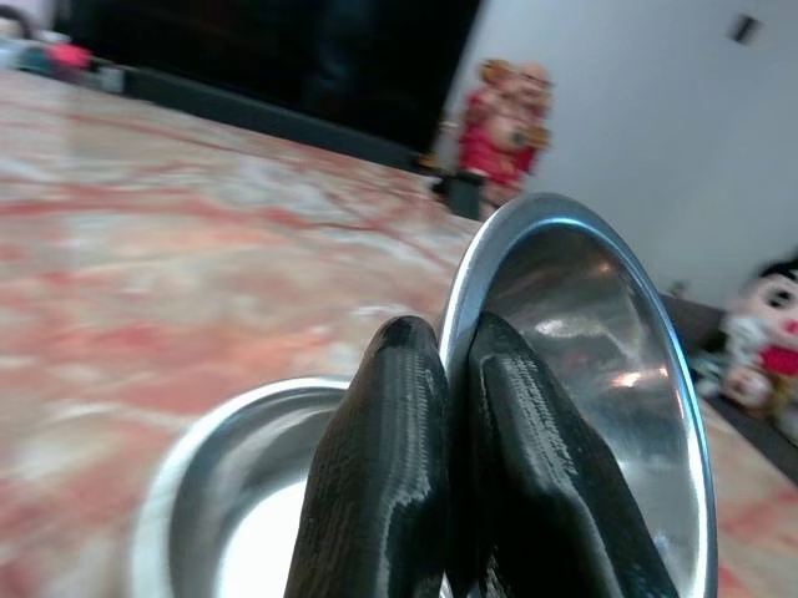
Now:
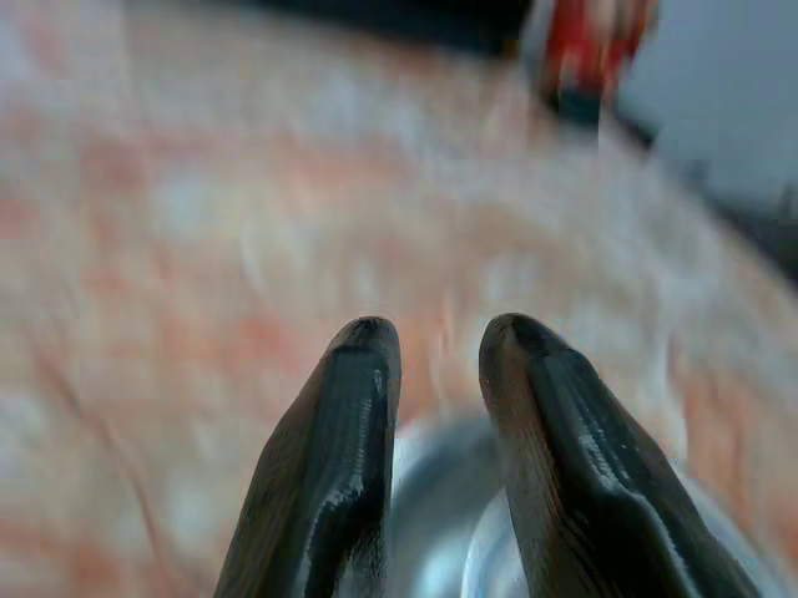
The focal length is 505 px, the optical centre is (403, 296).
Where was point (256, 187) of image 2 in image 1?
[157, 237]
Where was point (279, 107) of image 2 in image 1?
[191, 182]
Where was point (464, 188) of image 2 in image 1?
[350, 251]
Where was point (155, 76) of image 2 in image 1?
[77, 151]
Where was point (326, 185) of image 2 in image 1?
[223, 240]
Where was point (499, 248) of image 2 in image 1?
[374, 295]
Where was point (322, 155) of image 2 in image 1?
[224, 218]
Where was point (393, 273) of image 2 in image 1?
[273, 306]
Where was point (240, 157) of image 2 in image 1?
[146, 215]
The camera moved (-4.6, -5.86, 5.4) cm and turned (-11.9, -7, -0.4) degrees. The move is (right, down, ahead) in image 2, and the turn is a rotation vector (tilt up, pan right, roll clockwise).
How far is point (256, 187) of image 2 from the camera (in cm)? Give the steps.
In image 1: (157, 237)
Lens distortion: small
Without the rotation = (157, 237) rotated by (11.9, 7, 0.4) degrees = (221, 131)
Parallax in y = 131 - 187 = -56 px
Pixels from centre = 131 - 296 = -165 px
Depth = (focal length * move down - pixels from centre * move ahead) / parallax = (505 * (-5.86) - (-165) * 5.4) / (-56) = (-2959.3 - (-891)) / (-56) = -2068.3 / (-56) = 36.9 cm
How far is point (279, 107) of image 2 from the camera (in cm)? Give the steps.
In image 1: (191, 182)
Lens distortion: small
Without the rotation = (191, 182) rotated by (11.9, 7, 0.4) degrees = (250, 71)
Parallax in y = 71 - 107 = -36 px
Pixels from centre = 71 - 296 = -225 px
Depth = (focal length * move down - pixels from centre * move ahead) / parallax = (505 * (-5.86) - (-225) * 5.4) / (-36) = (-2959.3 - (-1215)) / (-36) = -1744.3 / (-36) = 48.5 cm
